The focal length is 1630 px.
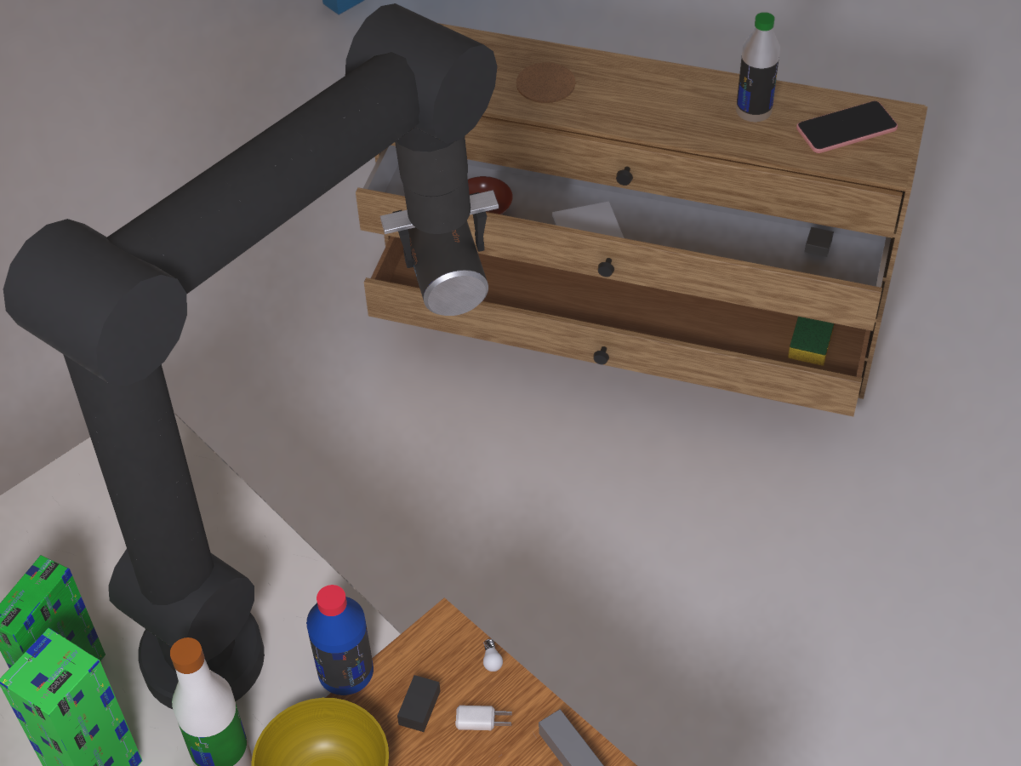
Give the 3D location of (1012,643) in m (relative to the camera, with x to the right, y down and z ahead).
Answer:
(0.806, 0.418, 2.618)

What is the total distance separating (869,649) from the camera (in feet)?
8.582

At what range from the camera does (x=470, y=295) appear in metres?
1.811

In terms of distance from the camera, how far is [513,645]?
263.5 centimetres

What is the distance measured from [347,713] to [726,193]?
125.3 cm

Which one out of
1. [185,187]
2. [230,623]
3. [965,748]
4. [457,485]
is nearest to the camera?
[185,187]

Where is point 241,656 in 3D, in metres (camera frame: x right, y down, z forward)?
(-0.293, 0.298, 1.773)

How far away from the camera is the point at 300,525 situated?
2.796m

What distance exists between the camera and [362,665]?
1.752 meters

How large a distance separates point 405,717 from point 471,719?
71 mm

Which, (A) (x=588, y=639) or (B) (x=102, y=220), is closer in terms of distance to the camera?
(A) (x=588, y=639)

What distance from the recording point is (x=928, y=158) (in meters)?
3.344

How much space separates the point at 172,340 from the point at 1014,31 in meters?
2.721

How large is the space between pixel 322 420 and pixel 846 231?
982 mm

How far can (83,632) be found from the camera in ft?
5.763

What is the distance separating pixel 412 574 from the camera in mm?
2726

